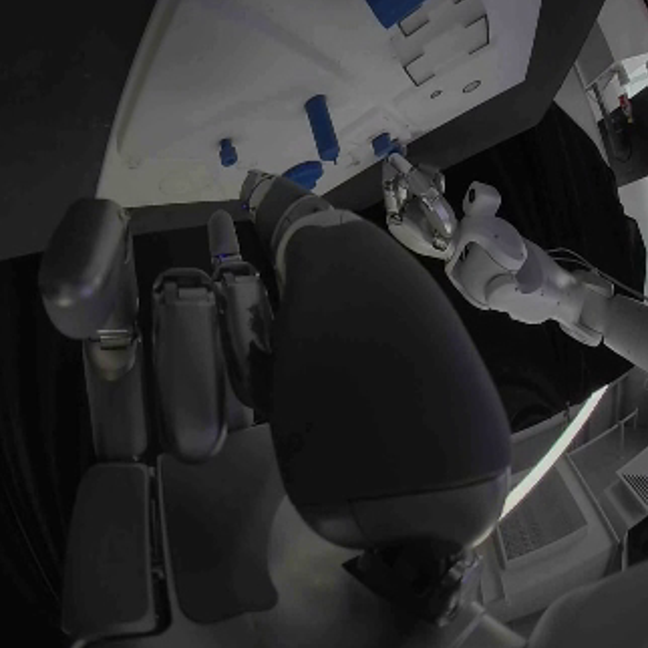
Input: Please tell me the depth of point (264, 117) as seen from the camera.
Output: 161 mm
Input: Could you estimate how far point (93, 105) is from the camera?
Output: 96 mm
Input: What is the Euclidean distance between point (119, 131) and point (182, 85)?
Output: 55 mm
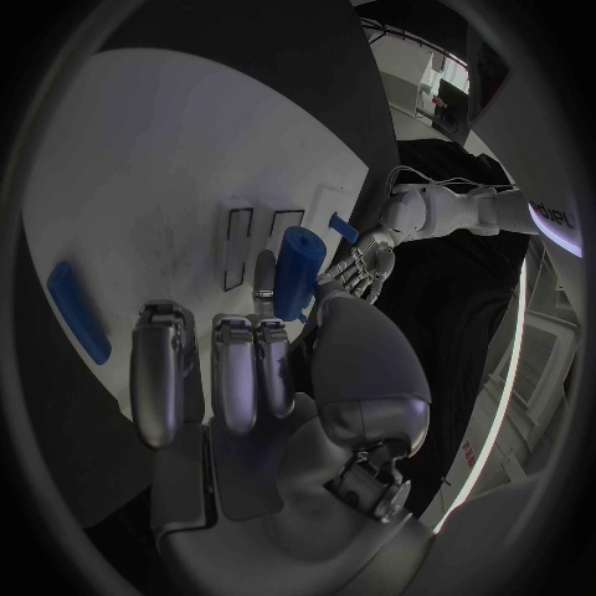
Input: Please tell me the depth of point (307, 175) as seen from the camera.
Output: 147 mm
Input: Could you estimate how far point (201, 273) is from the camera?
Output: 112 mm
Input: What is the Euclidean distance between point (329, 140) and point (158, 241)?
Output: 170 mm
